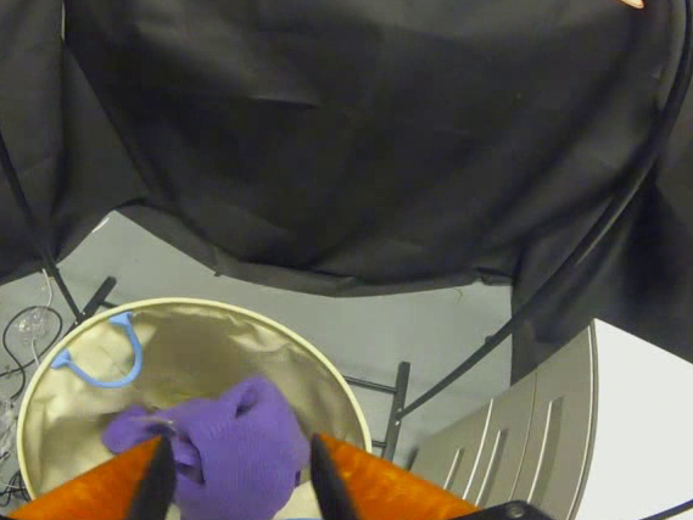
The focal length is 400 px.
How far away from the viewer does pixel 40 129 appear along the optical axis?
2.445 ft

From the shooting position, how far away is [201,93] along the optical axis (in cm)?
77.5

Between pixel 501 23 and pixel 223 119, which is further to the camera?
pixel 223 119

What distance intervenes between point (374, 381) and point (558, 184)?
787mm

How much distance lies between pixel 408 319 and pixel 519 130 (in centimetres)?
71.2

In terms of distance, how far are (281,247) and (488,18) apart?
0.888 meters

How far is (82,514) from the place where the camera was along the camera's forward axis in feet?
0.218

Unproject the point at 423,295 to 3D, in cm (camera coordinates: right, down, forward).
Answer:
(25.7, 12.8, 126.9)

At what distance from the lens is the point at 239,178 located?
3.206 feet

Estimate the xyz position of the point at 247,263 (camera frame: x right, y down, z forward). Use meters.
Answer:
(-0.313, 0.013, 1.217)

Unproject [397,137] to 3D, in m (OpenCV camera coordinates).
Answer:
(0.123, -0.297, 0.808)

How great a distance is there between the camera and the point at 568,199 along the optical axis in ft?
3.050

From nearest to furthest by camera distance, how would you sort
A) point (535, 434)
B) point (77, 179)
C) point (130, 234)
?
point (535, 434) → point (77, 179) → point (130, 234)

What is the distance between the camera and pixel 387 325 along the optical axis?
47.01 inches

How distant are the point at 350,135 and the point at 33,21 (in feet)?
2.850

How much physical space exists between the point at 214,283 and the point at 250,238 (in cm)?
21.4

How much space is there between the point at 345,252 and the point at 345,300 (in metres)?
0.212

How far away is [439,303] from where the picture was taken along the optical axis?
4.102 ft

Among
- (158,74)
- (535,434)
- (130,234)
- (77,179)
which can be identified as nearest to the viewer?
(535,434)

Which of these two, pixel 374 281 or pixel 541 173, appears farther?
pixel 374 281

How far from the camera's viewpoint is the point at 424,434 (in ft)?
3.221

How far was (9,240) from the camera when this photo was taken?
841mm
